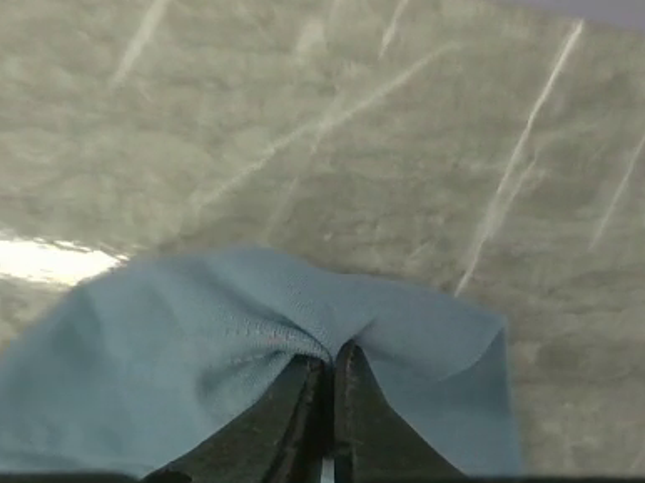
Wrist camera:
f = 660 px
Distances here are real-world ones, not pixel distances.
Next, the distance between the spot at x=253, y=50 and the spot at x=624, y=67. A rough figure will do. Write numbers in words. One hundred forty-six millimetres
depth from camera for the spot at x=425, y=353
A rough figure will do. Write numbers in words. Two hundred forty-four millimetres
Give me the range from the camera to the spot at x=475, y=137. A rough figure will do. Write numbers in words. Two hundred fifty-three millimetres
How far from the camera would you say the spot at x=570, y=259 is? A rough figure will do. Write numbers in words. Two hundred fifty-three millimetres
